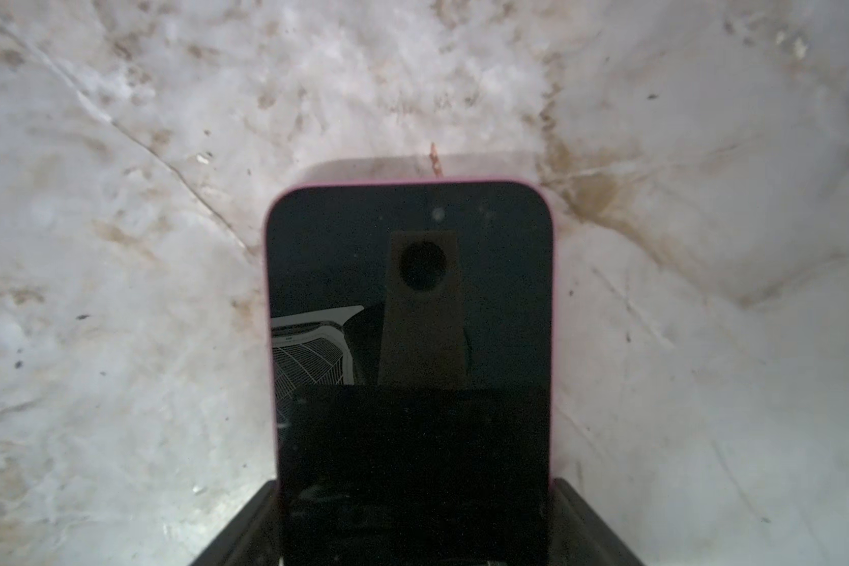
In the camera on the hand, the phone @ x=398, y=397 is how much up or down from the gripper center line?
up by 28 mm
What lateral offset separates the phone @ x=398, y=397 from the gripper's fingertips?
left by 4 mm
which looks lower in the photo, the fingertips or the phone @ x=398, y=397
the fingertips
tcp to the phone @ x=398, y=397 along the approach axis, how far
6 mm
